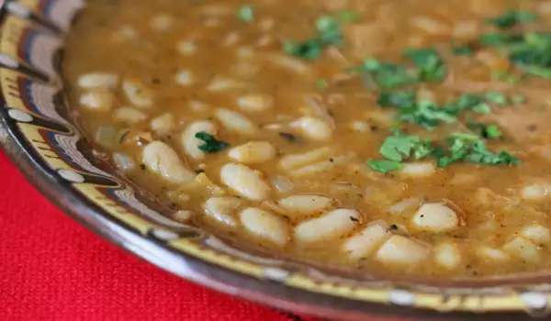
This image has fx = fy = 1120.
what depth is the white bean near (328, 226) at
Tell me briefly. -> Relative to the camera, the white bean near (328, 226) sits at a depth of 24.1 centimetres.
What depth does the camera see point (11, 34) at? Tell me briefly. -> Point (11, 34) is at a depth of 29.1 centimetres.
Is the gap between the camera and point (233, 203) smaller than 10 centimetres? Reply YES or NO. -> NO
